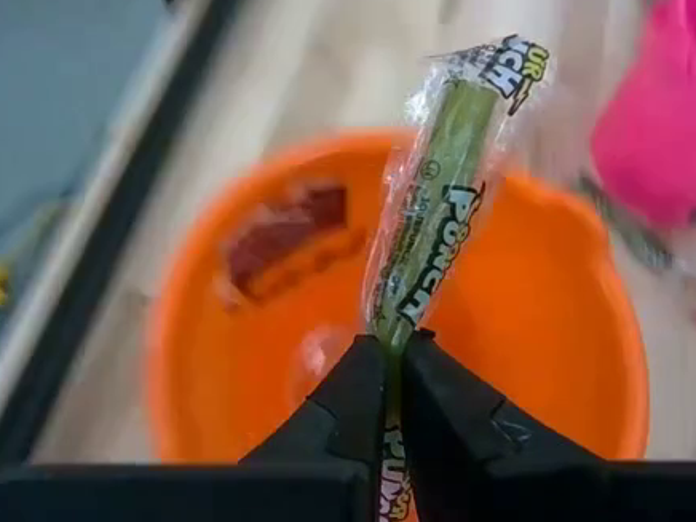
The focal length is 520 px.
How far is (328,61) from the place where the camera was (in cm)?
37.2

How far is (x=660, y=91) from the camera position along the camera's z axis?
285mm

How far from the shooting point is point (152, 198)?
0.32m

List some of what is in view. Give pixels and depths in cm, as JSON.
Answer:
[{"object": "dark reddish bar", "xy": [284, 235], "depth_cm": 22.3}, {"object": "green stick candy", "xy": [444, 197], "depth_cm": 10.2}]

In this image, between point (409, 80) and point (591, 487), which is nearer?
point (591, 487)

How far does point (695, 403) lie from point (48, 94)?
1465 mm

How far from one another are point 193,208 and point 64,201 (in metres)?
1.05

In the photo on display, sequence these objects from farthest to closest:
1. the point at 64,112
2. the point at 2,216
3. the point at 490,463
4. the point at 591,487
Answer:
the point at 64,112, the point at 2,216, the point at 490,463, the point at 591,487

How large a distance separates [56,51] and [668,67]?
1482 millimetres

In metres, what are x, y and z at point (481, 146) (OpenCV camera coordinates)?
(0.026, -0.023, 0.102)

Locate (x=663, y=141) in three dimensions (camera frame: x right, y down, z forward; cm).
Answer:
(18.1, -6.9, 29.7)

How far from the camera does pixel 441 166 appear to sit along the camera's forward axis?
10.2 cm

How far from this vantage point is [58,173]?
1220 mm

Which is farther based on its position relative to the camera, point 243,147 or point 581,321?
point 243,147

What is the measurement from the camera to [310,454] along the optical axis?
2.37 inches

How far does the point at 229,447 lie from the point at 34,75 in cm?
146.1

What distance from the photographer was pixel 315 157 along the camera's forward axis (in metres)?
0.19

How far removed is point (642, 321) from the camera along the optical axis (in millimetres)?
327
